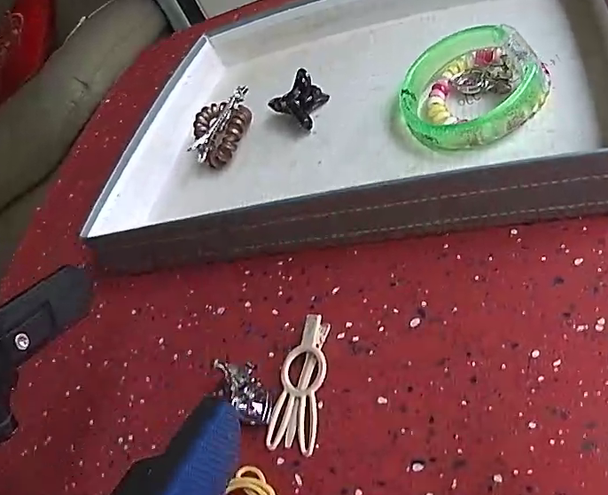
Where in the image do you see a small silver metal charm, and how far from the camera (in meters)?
(249, 395), 0.214 meters

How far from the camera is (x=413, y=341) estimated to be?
20.1cm

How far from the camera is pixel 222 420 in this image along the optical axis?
0.112 m

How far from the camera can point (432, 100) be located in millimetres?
263

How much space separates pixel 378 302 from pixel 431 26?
0.212 m

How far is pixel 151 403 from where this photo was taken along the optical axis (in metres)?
0.245

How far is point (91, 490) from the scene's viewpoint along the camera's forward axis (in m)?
0.230

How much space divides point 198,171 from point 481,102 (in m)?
0.179

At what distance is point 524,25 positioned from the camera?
11.59 inches

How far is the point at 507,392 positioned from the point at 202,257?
0.167 metres

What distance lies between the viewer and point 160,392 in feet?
0.808

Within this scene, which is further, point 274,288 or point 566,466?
point 274,288

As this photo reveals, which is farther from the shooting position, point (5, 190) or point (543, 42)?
point (5, 190)

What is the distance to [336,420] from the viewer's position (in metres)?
0.196

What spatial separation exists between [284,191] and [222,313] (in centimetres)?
7.3

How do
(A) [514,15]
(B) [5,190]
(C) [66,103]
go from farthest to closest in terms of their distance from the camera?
1. (B) [5,190]
2. (C) [66,103]
3. (A) [514,15]

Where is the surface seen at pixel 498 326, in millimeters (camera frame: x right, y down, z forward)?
(70, 29, 188)

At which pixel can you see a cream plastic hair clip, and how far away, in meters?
[300,399], 0.205 meters

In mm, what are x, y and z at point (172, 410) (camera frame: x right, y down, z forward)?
(-62, 72, 237)
